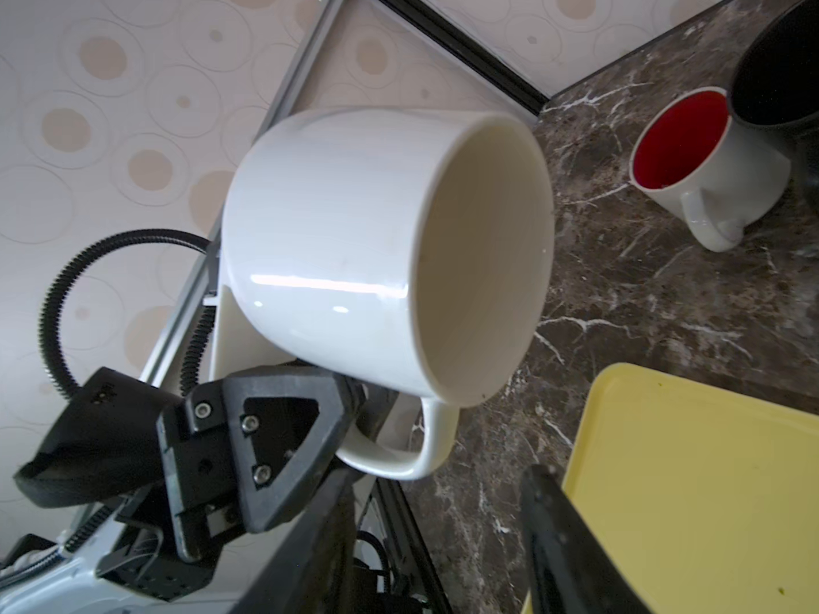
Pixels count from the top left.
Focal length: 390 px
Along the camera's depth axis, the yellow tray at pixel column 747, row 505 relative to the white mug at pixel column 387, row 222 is farther.
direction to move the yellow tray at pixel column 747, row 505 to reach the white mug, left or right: left
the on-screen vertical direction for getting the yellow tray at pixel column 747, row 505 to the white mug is up
